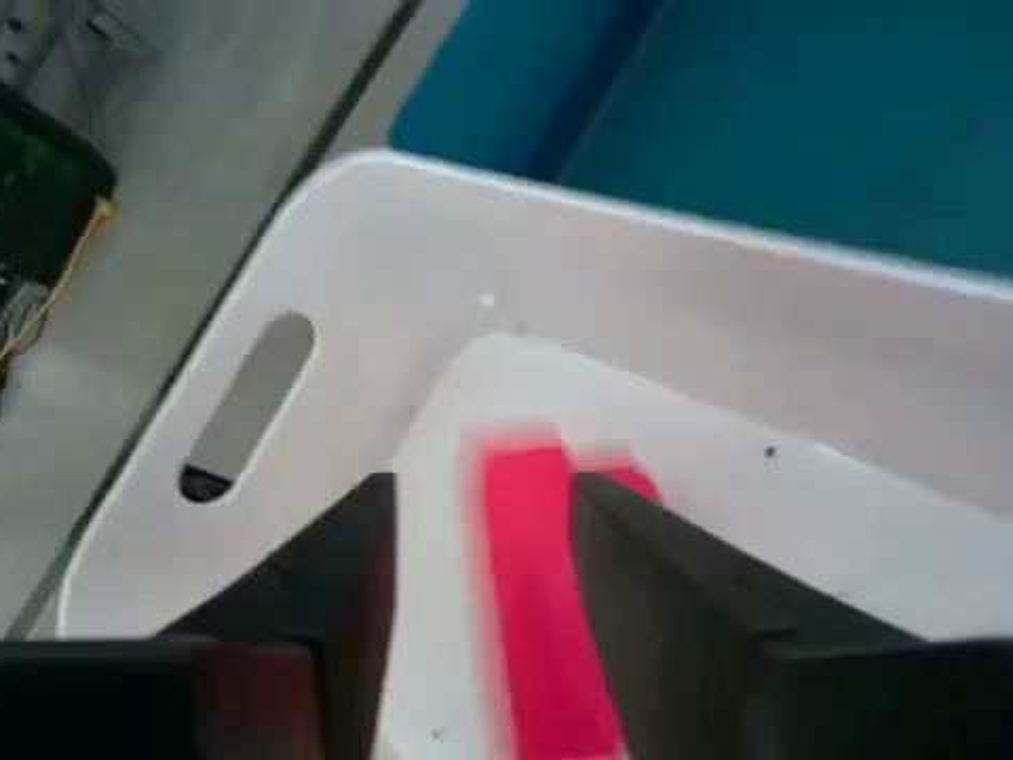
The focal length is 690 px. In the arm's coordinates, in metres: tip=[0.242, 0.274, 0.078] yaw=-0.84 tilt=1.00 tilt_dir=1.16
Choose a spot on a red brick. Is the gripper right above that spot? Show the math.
Red brick: pixel (543, 602)
Going straight down, the gripper lands at: (646, 597)
Offset right in the image: about -0.007 m
Offset up in the image: about -0.008 m
Image right, in the arm's axes = (cos(yaw), sin(yaw)) = (cos(-0.84), sin(-0.84)) = (0.667, -0.745)
Image up, in the arm's axes = (-sin(yaw), cos(yaw)) = (0.745, 0.667)
Move = offset right * image right + offset up * image up = -0.007 * (0.667, -0.745) + (-0.008) * (0.745, 0.667) = (-0.011, 0.000) m
Goal = tip + move = (0.242, 0.274) + (-0.011, 0.000) = (0.231, 0.274) m
Distance to move = sqrt((-0.011)^2 + 0.000^2) = 0.011 m
Lined up (within 0.02 m)? 0.011 < 0.02, so yes
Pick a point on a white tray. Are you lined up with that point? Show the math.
White tray: pixel (387, 277)
Going straight down, the gripper lands at: (646, 597)
Offset right in the image: about -0.037 m
Offset up in the image: about 0.075 m
Image right, in the arm's axes = (cos(yaw), sin(yaw)) = (cos(-0.84), sin(-0.84)) = (0.667, -0.745)
Image up, in the arm's axes = (-sin(yaw), cos(yaw)) = (0.745, 0.667)
Move = offset right * image right + offset up * image up = -0.037 * (0.667, -0.745) + 0.075 * (0.745, 0.667) = (0.031, 0.078) m
Goal = tip + move = (0.242, 0.274) + (0.031, 0.078) = (0.273, 0.352) m
Distance to move = sqrt(0.031^2 + 0.078^2) = 0.084 m
Lined up (within 0.02 m)? 0.084 >= 0.02, so no
